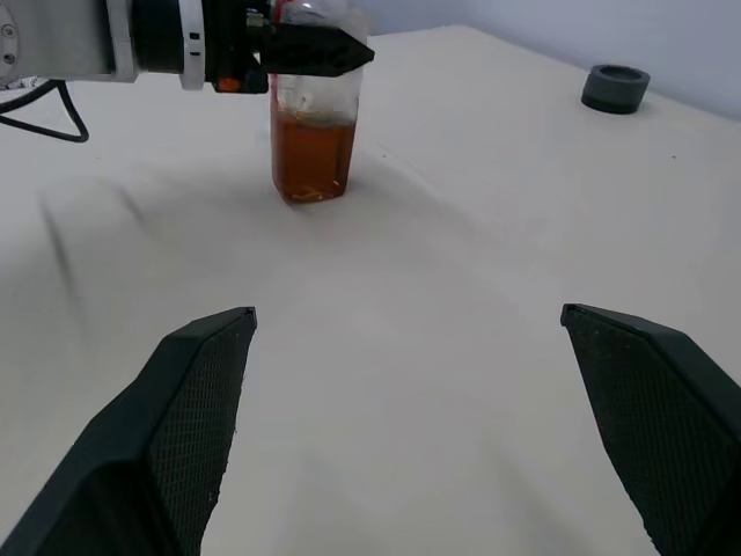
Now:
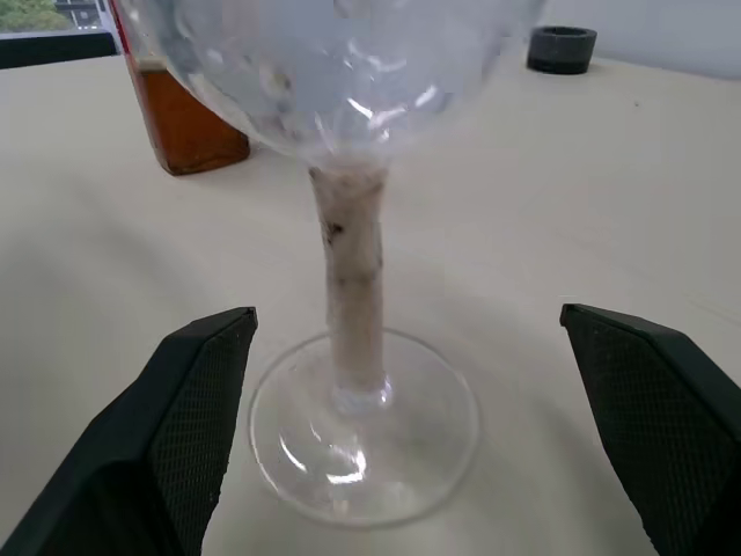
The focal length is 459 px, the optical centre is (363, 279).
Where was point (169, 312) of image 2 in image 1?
[305, 330]
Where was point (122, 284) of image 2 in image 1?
[264, 302]
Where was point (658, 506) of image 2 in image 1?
on the gripper
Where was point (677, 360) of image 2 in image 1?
on the gripper
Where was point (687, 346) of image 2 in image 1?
on the gripper
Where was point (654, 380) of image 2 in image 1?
on the gripper
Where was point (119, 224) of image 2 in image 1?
[247, 244]
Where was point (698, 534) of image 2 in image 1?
on the gripper
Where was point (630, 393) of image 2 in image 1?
on the gripper
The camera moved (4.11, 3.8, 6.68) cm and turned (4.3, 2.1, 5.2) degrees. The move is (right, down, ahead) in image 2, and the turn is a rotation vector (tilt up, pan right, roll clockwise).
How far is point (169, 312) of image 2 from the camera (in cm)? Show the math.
In image 1: (305, 330)
Lens distortion: small
With the camera's turn undone = (305, 330) rotated by (-4.3, -2.1, -5.2) degrees = (294, 371)
Shift in x = 294 − 169 = 125 px
Pixels from centre = 294 − 363 = -69 px
Depth = (focal length × move right − pixels from centre × move ahead) / shift = (459 × 4.11 − (-69) × 6.68) / 125 = (1886.49 − (-460.92)) / 125 = 2347.41 / 125 = 18.8 cm
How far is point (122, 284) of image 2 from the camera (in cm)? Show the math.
In image 1: (264, 302)
Lens distortion: small
With the camera's turn undone = (264, 302) rotated by (-4.3, -2.1, -5.2) degrees = (250, 347)
Shift in x = 250 − 122 = 128 px
Pixels from centre = 250 − 363 = -113 px
Depth = (focal length × move right − pixels from centre × move ahead) / shift = (459 × 4.11 − (-113) × 6.68) / 128 = (1886.49 − (-754.84)) / 128 = 2641.33 / 128 = 20.6 cm
